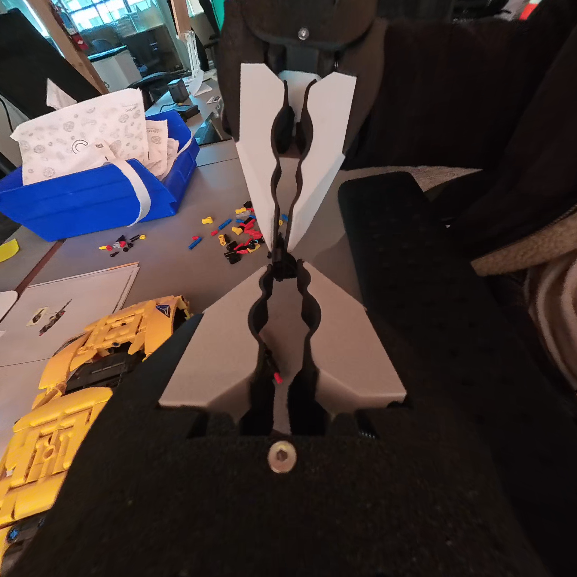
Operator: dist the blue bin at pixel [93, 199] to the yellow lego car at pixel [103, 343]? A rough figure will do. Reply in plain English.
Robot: Estimated: 289mm.
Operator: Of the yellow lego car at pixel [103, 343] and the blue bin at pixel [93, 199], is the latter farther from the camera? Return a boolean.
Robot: true
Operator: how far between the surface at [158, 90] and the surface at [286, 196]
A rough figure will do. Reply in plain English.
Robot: That's roughly 2545mm.
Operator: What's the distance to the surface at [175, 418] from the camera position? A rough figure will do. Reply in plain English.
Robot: About 60mm from the camera.
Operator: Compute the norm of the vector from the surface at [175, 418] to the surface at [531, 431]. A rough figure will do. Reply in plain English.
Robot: It comes to 194mm.
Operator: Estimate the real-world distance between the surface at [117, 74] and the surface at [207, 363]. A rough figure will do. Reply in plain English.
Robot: I'd say 5642mm.
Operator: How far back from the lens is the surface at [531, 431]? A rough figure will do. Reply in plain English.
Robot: 141mm from the camera.
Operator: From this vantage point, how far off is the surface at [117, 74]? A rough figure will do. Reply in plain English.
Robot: About 3771mm from the camera.
